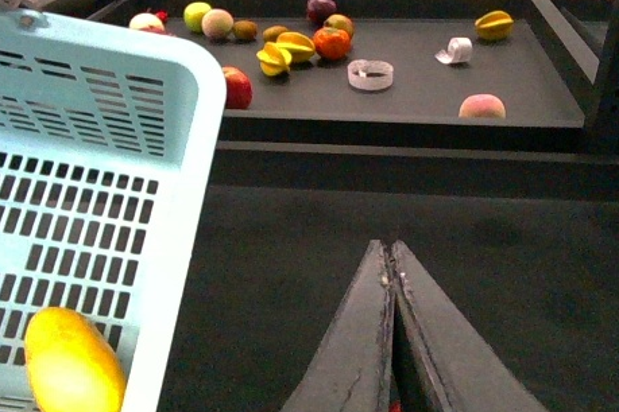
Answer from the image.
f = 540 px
Operator: What distance is the mango from the robot's fingertips? Give it in mm. Reply in plain English.
Robot: The separation between the fingertips and the mango measures 351mm.
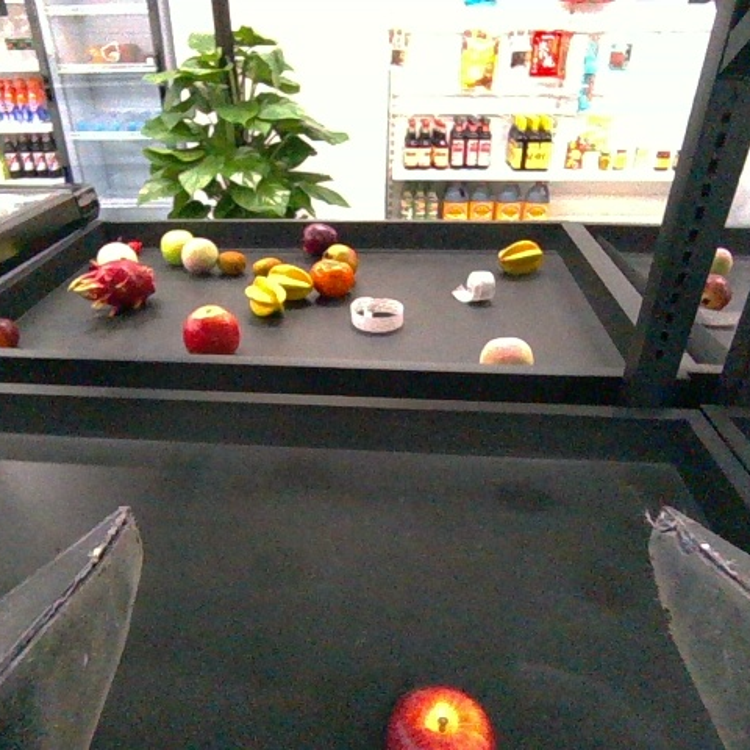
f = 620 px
Operator: What distance is the red apple at (439, 724) from the robot's fingertips? Give it in mm. Reply in plain English.
Robot: The separation between the fingertips and the red apple at (439, 724) measures 409mm.
